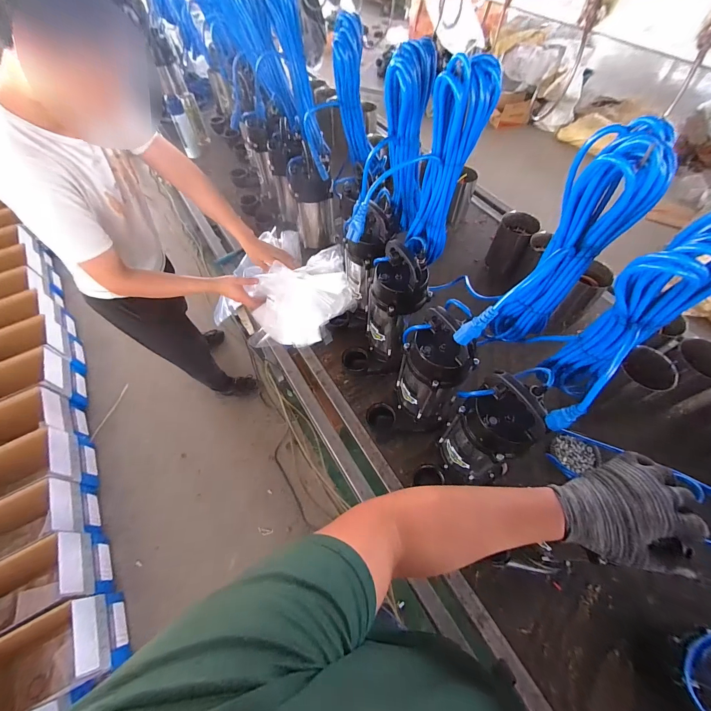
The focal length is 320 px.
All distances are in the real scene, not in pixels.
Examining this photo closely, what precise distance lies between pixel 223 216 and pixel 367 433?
747 mm

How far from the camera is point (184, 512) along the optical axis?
1.494m

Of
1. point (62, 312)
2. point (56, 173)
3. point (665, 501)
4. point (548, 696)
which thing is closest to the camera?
point (665, 501)

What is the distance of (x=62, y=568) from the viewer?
115.2cm

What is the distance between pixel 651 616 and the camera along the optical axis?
0.668m

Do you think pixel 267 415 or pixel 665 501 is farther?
pixel 267 415

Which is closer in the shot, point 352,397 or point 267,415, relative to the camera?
point 352,397

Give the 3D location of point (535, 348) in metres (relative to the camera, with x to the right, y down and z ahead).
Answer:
(0.554, -0.022, 1.000)

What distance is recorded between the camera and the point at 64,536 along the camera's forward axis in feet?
3.949

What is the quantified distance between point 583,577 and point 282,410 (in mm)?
1375

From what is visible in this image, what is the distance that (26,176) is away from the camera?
648 millimetres

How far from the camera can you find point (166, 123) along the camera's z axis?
56.33 inches

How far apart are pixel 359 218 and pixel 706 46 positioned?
41.3 centimetres

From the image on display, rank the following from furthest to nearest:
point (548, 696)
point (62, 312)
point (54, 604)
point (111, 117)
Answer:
point (62, 312) > point (54, 604) > point (111, 117) > point (548, 696)

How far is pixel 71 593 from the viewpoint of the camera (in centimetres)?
115.4

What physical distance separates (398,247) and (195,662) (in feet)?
2.103

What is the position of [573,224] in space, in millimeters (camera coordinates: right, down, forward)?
(259, -155, 384)

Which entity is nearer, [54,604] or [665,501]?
[665,501]

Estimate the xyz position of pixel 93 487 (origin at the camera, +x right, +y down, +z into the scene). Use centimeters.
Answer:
(-121.6, 61.1, 150.4)

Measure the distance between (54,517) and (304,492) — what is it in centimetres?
95.2

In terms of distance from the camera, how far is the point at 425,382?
611 millimetres

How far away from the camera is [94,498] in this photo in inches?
58.77

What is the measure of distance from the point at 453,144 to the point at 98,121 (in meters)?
0.924
